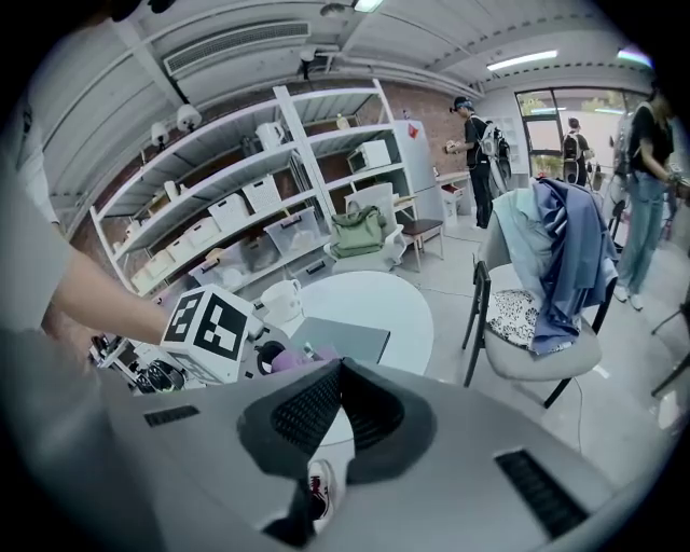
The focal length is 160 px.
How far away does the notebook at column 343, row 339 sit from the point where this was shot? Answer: approximately 312 millimeters
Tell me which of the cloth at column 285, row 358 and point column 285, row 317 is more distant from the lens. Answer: point column 285, row 317
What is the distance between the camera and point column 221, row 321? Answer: approximately 130 millimeters
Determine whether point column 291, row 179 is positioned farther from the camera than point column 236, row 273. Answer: yes
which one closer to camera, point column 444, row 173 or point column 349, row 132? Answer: point column 349, row 132
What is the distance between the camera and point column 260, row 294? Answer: approximately 1209 millimeters
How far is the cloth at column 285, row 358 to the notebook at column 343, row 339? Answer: approximately 136 millimeters
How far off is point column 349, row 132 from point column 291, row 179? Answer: approximately 833 millimeters
